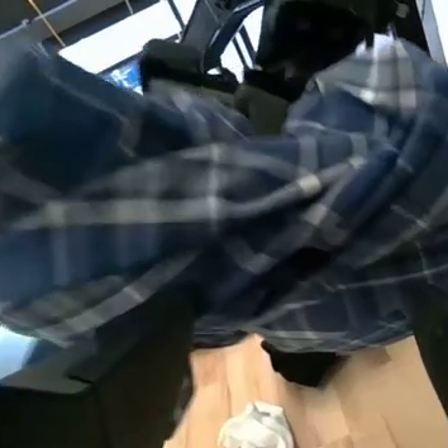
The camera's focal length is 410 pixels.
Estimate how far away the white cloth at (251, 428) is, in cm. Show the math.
True size ~ 8.7 cm
Opposite edges: (222, 428), (289, 428)
Apparent size = 289 - 222 = 67 px
Distance = focal length * true size / apparent size = 410 * 8.7 / 67 = 53.2 cm
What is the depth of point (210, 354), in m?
0.735
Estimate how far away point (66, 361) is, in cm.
6.4
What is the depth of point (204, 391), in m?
0.659
